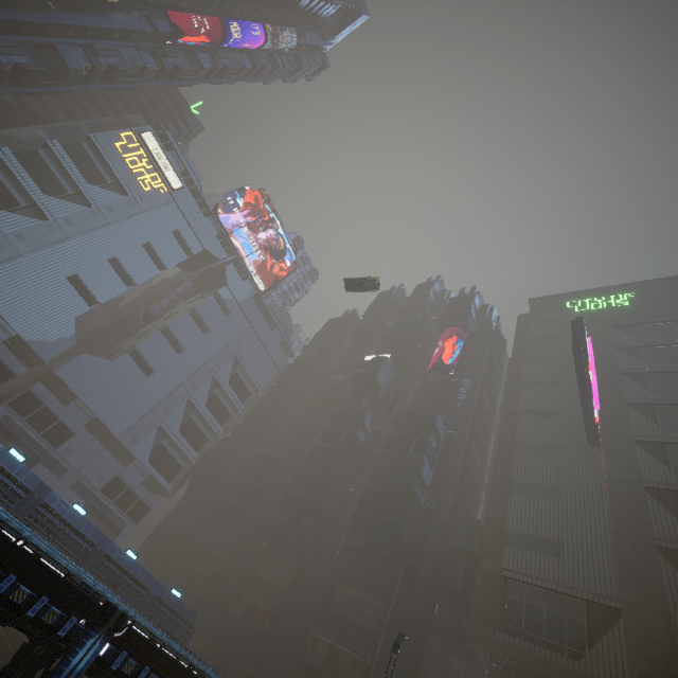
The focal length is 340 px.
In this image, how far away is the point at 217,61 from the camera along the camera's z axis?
63406 mm

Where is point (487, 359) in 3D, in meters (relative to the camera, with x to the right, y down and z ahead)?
(28.26, 3.92, 64.38)

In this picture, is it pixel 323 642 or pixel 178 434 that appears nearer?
pixel 323 642

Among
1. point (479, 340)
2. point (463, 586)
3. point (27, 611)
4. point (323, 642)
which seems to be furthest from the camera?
point (479, 340)

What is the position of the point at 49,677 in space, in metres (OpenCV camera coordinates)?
(-9.50, 11.09, 11.11)

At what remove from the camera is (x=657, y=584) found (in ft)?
90.7

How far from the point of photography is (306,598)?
1506 inches

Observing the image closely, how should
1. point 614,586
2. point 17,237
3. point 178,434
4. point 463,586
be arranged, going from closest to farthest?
point 614,586
point 463,586
point 17,237
point 178,434

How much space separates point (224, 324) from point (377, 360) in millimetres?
29832

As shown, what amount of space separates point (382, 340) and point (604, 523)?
4842 cm

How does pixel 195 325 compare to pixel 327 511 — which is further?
pixel 195 325

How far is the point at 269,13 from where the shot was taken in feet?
221

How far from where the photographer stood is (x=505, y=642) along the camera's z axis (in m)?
28.1

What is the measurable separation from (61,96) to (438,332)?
83.4m

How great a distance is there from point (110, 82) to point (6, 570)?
65923 mm

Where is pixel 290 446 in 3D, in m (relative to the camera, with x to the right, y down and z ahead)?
(-8.77, 19.57, 61.69)

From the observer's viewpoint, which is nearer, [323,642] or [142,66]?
[323,642]

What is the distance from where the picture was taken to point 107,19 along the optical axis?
150 feet

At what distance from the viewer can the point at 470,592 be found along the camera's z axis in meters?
37.3

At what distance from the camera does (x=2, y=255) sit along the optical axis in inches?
1607

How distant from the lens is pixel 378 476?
4434 cm

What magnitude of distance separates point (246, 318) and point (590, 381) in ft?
186

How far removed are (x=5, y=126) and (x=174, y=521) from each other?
69.1 metres
